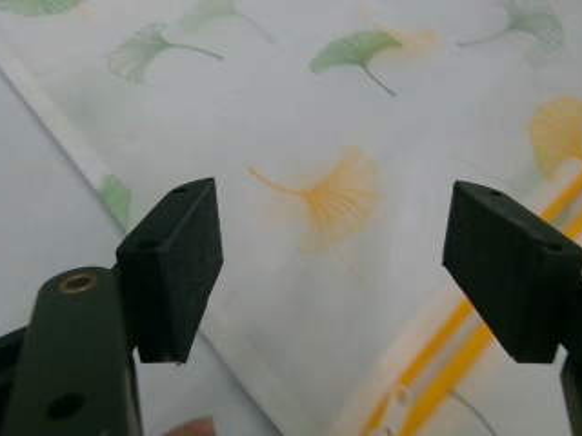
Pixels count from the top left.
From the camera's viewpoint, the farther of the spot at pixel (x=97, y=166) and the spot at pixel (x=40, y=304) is the spot at pixel (x=97, y=166).
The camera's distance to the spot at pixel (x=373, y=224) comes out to 17.2 cm.
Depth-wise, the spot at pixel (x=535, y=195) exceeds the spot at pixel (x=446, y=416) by 4.8 cm.
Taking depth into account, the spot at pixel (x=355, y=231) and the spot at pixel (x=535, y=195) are 9.0 cm apart.
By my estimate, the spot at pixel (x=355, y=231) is 17.0 cm from the camera.
